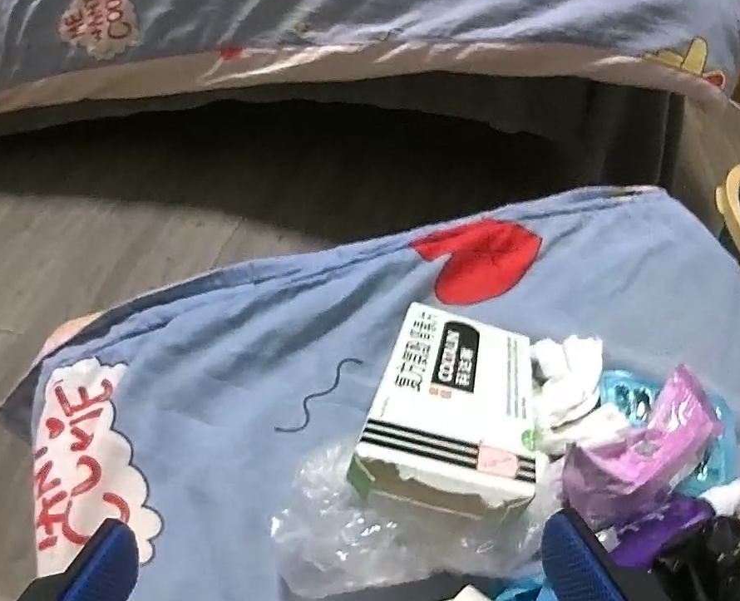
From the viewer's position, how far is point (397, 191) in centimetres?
76.3

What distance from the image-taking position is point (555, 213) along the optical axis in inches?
14.27

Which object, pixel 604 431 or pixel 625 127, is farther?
pixel 625 127

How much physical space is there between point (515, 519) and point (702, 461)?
15.0cm

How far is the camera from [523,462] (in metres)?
0.189

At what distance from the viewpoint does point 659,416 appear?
242mm

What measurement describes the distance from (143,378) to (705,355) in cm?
35.5

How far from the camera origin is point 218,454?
0.816 feet

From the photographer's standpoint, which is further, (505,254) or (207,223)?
(207,223)

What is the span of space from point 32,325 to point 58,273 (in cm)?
9.7

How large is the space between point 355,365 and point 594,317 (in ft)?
0.522

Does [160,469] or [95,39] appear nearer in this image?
[160,469]

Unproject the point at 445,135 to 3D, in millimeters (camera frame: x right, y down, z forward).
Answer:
(132, -291, 861)

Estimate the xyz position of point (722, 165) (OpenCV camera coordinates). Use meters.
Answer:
(0.769, -0.328, 0.906)

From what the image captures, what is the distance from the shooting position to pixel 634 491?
0.202 meters

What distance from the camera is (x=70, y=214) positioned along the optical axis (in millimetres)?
766

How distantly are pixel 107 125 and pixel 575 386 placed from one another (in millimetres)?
1054

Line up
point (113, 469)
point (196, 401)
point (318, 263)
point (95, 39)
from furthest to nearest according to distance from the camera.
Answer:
point (95, 39)
point (318, 263)
point (196, 401)
point (113, 469)

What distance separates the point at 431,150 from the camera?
0.835 meters

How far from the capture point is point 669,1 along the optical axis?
1.186ft

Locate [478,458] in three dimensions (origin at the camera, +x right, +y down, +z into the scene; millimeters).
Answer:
(43, 60, 188)

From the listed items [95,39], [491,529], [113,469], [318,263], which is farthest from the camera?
[95,39]

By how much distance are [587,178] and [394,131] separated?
383mm
